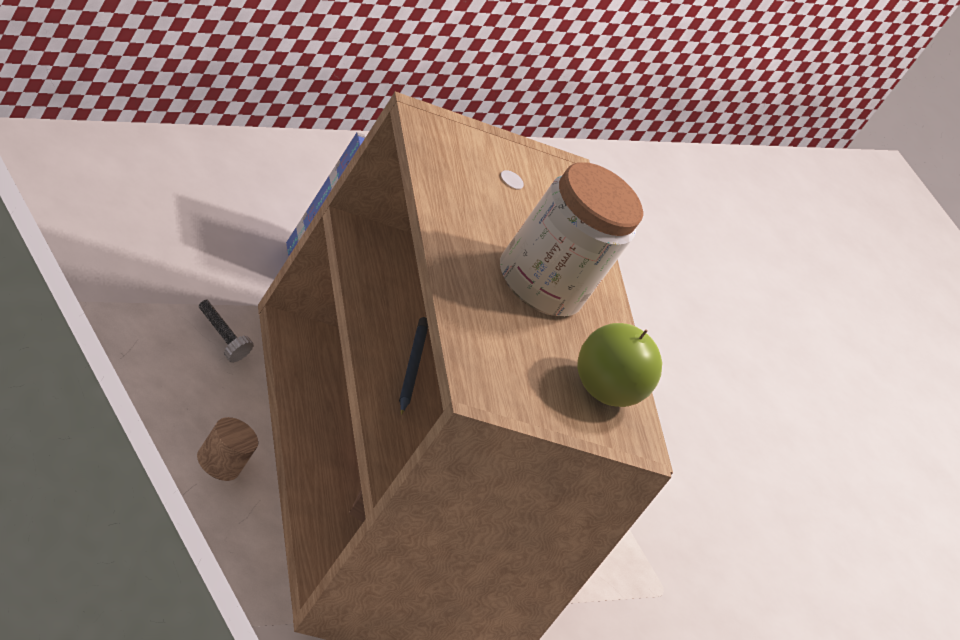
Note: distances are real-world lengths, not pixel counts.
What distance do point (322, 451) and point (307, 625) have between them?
0.738 ft

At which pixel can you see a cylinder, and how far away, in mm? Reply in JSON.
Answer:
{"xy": [227, 449], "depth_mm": 2364}

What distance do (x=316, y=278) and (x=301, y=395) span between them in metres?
0.126

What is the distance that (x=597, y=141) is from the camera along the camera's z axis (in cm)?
315.8

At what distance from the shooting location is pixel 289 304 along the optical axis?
8.479 feet

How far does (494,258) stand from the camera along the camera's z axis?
232.5cm

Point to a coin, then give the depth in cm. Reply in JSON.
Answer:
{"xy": [511, 180], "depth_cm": 242.6}

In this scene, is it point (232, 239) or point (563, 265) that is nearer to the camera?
point (563, 265)

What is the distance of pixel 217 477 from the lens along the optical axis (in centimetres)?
238.4

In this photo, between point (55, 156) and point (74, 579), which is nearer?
point (74, 579)

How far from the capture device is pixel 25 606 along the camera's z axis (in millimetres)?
2083

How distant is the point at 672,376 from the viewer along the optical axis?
2.881 metres

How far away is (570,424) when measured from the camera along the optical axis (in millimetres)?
2206

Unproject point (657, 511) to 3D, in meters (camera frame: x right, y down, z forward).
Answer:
(0.182, 0.196, 2.691)

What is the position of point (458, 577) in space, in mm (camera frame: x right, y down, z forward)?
(-19, 223, 2277)

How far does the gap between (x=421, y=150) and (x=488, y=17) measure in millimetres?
638

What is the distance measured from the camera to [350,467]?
2.471 m

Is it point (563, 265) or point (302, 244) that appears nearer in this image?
point (563, 265)

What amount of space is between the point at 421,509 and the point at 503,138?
1.410ft
